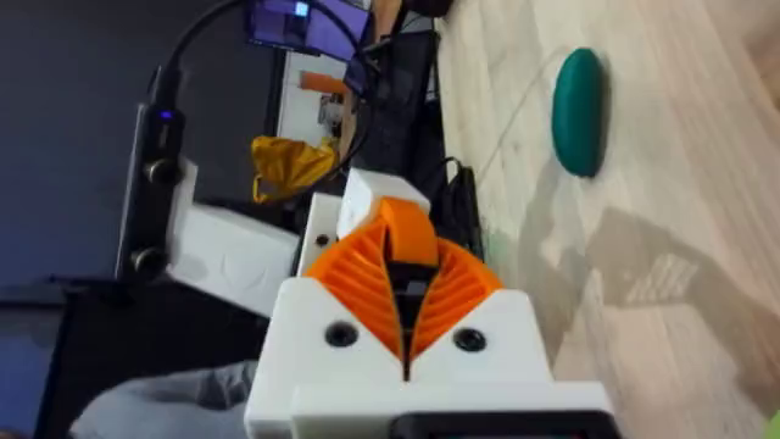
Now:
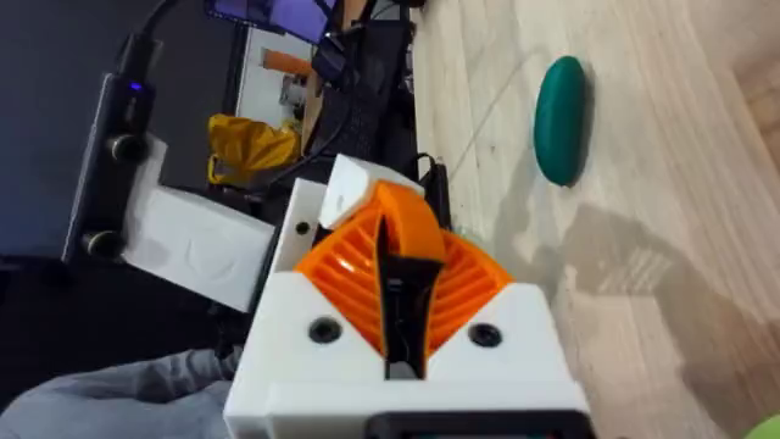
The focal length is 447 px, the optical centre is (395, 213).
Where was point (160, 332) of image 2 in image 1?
[213, 347]
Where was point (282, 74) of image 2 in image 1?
[319, 95]
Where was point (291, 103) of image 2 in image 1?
[329, 121]
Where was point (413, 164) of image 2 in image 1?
[440, 168]
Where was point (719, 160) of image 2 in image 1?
[738, 138]
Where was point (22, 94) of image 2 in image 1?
[86, 129]
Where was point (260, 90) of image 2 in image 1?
[299, 111]
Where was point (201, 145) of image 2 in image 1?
[246, 167]
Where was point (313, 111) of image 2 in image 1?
[350, 128]
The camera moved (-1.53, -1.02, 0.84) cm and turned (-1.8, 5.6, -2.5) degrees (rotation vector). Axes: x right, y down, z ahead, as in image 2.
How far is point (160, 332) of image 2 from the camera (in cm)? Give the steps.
Same point in image 1: (213, 347)
Lens distortion: small
Corrected for the turn = (213, 347) rotated by (1.8, -5.6, 2.5) degrees = (156, 328)
Disparity in x = 156 − 160 = -4 px, too small to triangulate
Depth ≈ 138.8 cm
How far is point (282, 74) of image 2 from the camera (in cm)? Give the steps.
Same point in image 1: (319, 95)
Lens distortion: small
Corrected for the turn = (319, 95) rotated by (1.8, -5.6, 2.5) degrees = (278, 73)
Disparity in x = 278 − 282 = -4 px, too small to triangulate
Depth ≈ 184.5 cm
